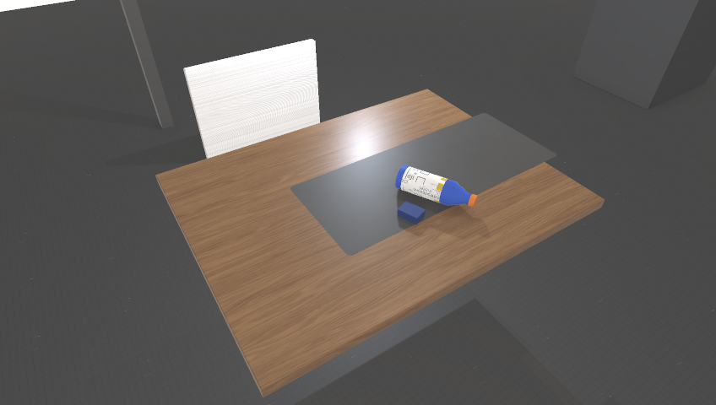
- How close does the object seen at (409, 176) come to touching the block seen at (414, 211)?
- 0.037m
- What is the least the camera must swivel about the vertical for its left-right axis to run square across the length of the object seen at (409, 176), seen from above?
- 61 degrees
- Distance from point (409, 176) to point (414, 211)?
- 0.095m
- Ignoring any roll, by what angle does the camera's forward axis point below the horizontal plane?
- 41 degrees
